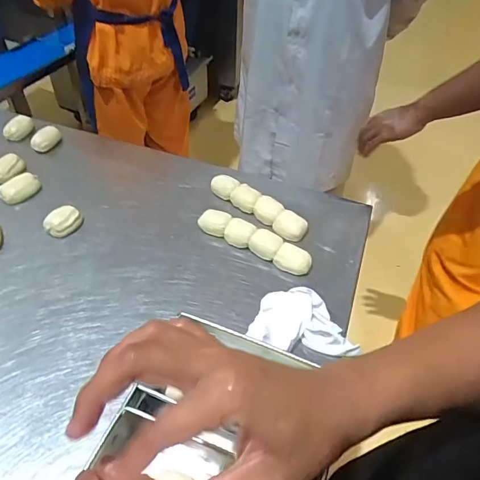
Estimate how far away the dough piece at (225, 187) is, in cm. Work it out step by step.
Edges: (212, 178), (232, 192)
Physical size ~ 4.3 cm
Size in the image = sqrt((232 - 212)**2 + (192 - 178)**2) = 24 px
Focal length ~ 430 px
Distance = focal length * physical size / size in the image = 430 * 4.3 / 24 = 77.0 cm
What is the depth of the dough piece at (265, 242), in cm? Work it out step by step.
Edges: (251, 236), (277, 252)
Physical size ~ 4.9 cm
Size in the image = sqrt((277 - 251)**2 + (252 - 236)**2) = 31 px
Distance = focal length * physical size / size in the image = 430 * 4.9 / 31 = 68.0 cm
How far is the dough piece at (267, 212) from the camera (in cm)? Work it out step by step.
Edges: (256, 201), (276, 217)
Physical size ~ 4.5 cm
Size in the image = sqrt((276 - 256)**2 + (217 - 201)**2) = 26 px
Distance = focal length * physical size / size in the image = 430 * 4.5 / 26 = 74.4 cm
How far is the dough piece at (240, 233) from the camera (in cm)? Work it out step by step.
Edges: (245, 220), (232, 246)
Physical size ~ 4.7 cm
Size in the image = sqrt((245 - 232)**2 + (246 - 220)**2) = 29 px
Distance = focal length * physical size / size in the image = 430 * 4.7 / 29 = 69.7 cm
